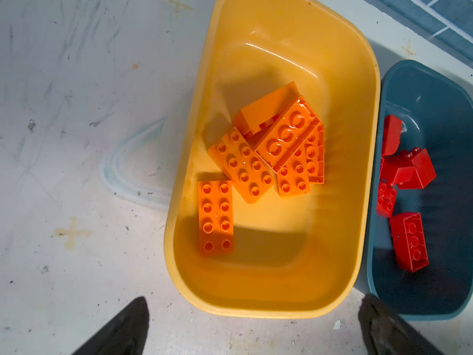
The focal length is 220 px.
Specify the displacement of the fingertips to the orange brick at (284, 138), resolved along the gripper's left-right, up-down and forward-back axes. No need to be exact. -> Right 31mm / up 25mm / forward 142mm.
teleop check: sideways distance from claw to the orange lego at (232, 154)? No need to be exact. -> Left 18mm.
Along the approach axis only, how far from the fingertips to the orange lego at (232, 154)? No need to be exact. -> About 128mm.
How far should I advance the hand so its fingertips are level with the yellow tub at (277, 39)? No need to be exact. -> About 201mm.
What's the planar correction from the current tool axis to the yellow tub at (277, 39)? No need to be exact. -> Right 27mm / up 107mm.
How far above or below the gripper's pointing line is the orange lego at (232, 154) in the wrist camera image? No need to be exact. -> Up 15mm.
